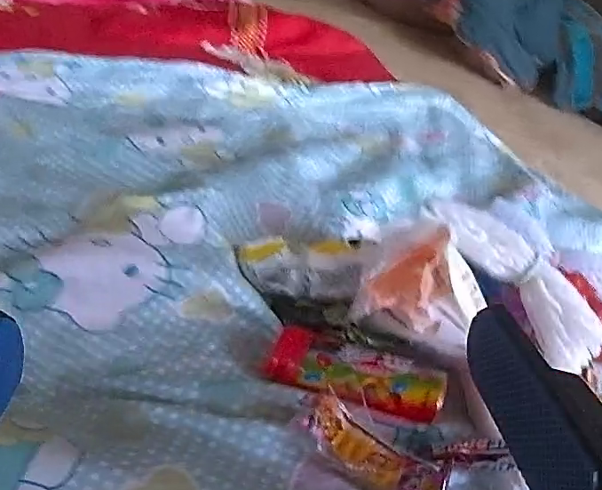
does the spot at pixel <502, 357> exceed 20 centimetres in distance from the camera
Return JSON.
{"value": false}
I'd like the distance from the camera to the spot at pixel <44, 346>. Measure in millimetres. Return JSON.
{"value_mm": 251}
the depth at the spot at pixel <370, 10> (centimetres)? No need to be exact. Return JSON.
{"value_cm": 147}
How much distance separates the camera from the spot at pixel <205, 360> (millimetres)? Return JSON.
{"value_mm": 279}
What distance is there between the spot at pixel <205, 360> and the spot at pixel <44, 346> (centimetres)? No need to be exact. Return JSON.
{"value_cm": 8}
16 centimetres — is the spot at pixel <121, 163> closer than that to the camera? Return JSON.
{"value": false}
